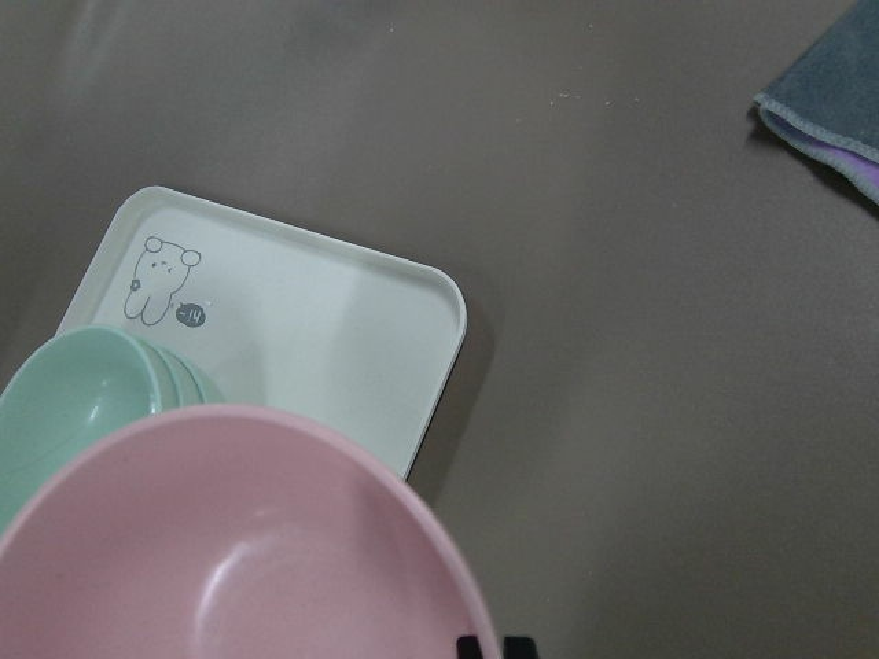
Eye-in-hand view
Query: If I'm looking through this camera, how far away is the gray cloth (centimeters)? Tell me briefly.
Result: It's roughly 31.7 centimetres from the lens.
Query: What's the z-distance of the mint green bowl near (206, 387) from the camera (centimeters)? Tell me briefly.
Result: It's 36.0 centimetres away.
